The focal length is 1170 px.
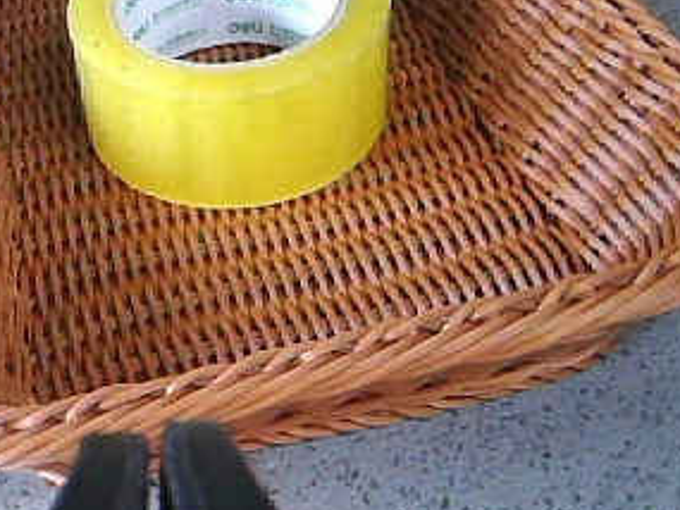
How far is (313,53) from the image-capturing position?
0.37 meters

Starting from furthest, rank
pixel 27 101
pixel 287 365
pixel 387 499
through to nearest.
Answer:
pixel 27 101
pixel 387 499
pixel 287 365

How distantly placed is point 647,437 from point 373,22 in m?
0.15

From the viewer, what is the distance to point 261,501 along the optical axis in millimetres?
94

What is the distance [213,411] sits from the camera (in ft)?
0.88

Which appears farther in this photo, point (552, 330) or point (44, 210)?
point (44, 210)

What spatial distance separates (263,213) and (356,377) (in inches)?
5.09

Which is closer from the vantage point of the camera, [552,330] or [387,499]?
[552,330]

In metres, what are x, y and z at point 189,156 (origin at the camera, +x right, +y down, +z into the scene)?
(-0.048, -0.032, 0.374)

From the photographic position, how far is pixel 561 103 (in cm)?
38.5

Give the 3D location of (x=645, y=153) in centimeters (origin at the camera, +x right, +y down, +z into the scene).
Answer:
(8.7, -3.0, 35.4)

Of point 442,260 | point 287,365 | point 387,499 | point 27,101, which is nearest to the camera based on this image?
point 287,365

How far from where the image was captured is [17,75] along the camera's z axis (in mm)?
445

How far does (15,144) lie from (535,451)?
212 mm

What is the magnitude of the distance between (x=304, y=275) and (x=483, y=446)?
75 millimetres

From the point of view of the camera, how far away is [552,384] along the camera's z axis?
354 millimetres

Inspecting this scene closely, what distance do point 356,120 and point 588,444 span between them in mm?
124

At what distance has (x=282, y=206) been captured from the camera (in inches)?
15.42

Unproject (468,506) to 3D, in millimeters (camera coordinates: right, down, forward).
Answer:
(34, 68, 327)

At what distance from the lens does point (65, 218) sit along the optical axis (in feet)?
1.29

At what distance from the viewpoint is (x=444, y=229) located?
0.38 m

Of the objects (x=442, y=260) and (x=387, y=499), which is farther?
(x=442, y=260)

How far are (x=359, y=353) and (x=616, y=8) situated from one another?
159 mm
